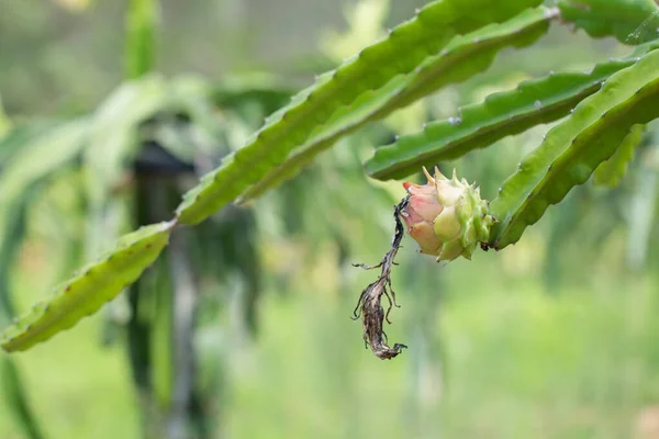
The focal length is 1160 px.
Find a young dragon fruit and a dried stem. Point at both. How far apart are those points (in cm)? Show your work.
Young dragon fruit: at (446, 216), depth ≈ 66.7 cm
Dried stem: at (377, 293), depth ≈ 67.7 cm
Gap in the image plane ≈ 5.9 cm
Depth gap = 67.7 − 66.7 = 1.0 cm
Distance = √(gap in the image plane² + depth gap²) = √(5.9² + 1.0²) = 6.0 cm
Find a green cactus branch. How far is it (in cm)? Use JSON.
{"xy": [413, 88], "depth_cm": 87.2}
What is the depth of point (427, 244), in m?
0.674
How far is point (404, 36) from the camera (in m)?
0.816
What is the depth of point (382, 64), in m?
0.824
